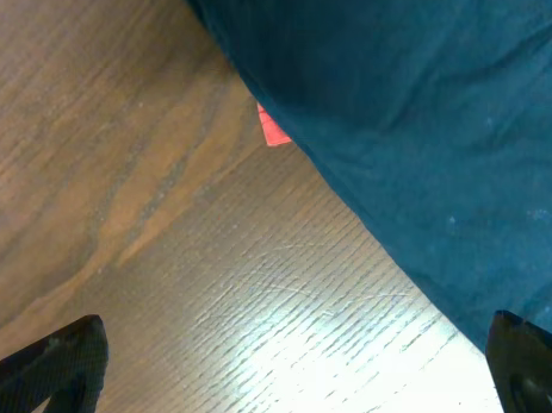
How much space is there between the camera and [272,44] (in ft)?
0.668

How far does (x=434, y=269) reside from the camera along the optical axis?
21.3 centimetres

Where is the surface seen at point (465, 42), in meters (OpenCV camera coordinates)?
(0.097, -0.085, 0.193)

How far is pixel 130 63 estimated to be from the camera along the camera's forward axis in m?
0.214

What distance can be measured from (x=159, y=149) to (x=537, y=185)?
20.8 centimetres

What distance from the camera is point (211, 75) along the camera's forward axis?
211 millimetres

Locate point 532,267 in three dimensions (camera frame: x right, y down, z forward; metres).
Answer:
(0.143, 0.034, 0.208)

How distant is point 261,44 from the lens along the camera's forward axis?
0.204 m

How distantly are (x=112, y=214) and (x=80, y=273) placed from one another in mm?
41

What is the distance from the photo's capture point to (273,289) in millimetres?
224

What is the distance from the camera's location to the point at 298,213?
217 mm

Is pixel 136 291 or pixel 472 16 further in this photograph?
pixel 136 291

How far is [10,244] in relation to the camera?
0.233 m

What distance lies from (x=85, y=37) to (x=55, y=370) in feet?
0.633

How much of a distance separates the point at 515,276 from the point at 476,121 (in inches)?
3.52

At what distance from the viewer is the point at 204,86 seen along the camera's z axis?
0.212 m

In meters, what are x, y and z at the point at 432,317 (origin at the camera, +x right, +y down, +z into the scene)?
(0.090, 0.064, 0.219)

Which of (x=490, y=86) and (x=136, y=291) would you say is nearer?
(x=490, y=86)

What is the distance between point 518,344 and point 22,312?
0.855 ft

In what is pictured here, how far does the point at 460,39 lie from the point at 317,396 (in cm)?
21.6
